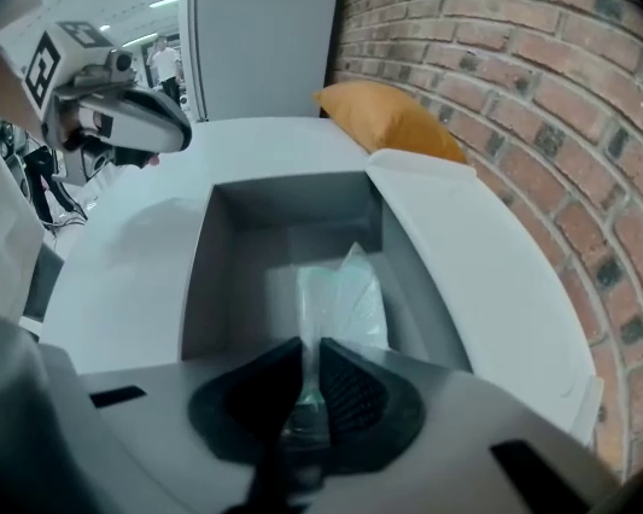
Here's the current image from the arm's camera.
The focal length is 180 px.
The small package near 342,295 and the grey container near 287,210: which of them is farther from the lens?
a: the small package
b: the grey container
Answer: b
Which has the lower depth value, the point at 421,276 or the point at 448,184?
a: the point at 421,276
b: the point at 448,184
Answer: a
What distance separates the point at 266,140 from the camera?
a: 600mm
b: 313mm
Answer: b
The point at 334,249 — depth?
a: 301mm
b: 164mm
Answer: b
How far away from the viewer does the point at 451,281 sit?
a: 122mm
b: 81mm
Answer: b
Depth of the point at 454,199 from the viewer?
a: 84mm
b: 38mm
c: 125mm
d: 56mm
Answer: c
